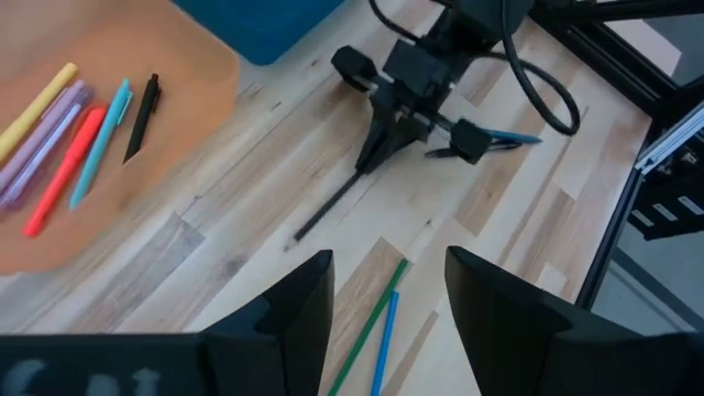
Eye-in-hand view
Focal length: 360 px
Suppose the orange tray at x=128, y=39 and a cup placed at the exact middle of the image trade positions. Which way does the orange tray at x=128, y=39 travel, left or right?
=> right
For 'the gripper does not have the blue pen at x=123, y=97 on its ___ side' to be accurate in the camera view, which word goes in the blank, right or left?
=> right
If the blue pen at x=123, y=97 is tapped gently on its left side as the camera sees it, so it shifts a bit, are the thin blue colored pencil at x=394, y=295 and the blue pen at x=123, y=97 further apart or closer together afterwards?
=> closer together
Which is safer from a crop that removes the top part of the photo, the thin blue colored pencil at x=394, y=295 or the blue pen at x=123, y=97?
=> the thin blue colored pencil
If a pointer landed on the black pen at x=152, y=91 when it was meant for the thin blue colored pencil at x=394, y=295, which direction would correct it, left or right?
=> right
